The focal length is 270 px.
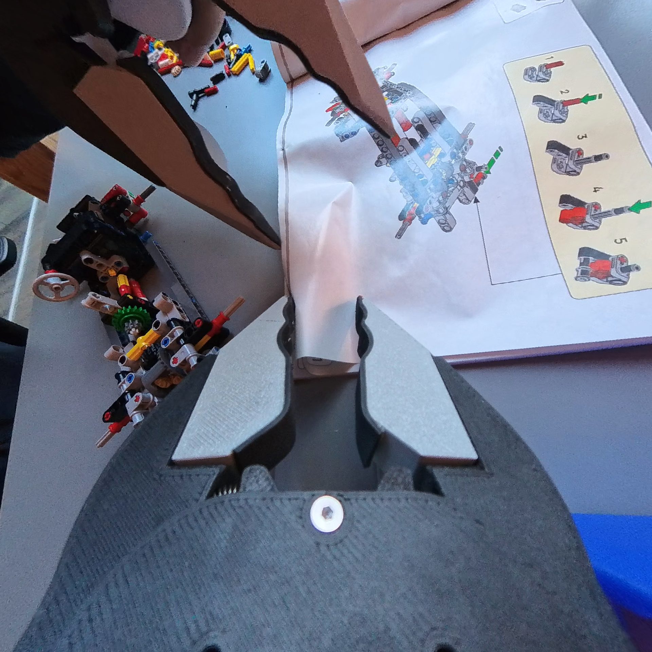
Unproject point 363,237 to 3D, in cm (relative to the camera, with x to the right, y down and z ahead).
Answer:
(2.3, -5.3, 16.5)

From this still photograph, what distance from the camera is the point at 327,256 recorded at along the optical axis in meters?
0.166

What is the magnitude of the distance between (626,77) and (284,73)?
0.232 metres

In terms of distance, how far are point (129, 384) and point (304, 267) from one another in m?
0.129

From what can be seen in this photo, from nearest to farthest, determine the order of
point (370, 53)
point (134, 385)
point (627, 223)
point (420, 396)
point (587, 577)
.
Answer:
point (587, 577) < point (420, 396) < point (627, 223) < point (134, 385) < point (370, 53)

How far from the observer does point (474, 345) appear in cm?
13.0

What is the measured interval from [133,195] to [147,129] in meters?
0.213

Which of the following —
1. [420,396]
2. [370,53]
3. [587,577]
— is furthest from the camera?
[370,53]

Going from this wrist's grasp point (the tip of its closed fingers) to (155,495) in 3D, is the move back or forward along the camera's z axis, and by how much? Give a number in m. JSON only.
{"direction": "back", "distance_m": 0.097}

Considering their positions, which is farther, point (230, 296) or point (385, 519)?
point (230, 296)

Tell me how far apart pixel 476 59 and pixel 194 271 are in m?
0.240

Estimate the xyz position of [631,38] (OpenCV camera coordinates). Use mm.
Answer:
(168, -158, 150)

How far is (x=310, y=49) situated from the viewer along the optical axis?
0.101 meters

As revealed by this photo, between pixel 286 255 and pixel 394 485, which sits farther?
pixel 286 255

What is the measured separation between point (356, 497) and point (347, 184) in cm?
17.9

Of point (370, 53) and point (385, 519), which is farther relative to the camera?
point (370, 53)

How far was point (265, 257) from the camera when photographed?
0.639 feet

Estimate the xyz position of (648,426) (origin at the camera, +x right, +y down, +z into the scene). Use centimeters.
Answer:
(12.1, 3.8, 10.3)

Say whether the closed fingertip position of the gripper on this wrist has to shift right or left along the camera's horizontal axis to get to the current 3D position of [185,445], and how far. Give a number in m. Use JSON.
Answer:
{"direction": "left", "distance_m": 0.033}

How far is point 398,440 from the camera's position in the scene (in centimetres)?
6.6

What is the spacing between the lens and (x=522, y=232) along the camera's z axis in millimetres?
136

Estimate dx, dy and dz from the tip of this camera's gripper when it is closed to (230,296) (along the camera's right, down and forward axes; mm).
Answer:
(-68, -7, 42)

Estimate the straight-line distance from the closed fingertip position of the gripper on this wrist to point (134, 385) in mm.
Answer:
129

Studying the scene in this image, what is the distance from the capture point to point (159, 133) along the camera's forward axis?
0.116 m

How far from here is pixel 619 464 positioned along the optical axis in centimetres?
10.2

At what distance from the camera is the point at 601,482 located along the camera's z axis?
0.337 feet

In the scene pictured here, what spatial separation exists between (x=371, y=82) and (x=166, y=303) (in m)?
0.167
